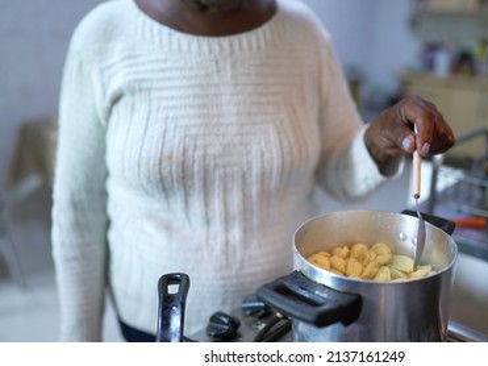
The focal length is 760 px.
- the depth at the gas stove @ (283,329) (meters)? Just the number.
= 1.175
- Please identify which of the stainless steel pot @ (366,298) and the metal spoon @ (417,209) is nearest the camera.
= stainless steel pot
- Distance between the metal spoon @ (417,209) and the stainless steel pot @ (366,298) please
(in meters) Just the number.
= 0.204
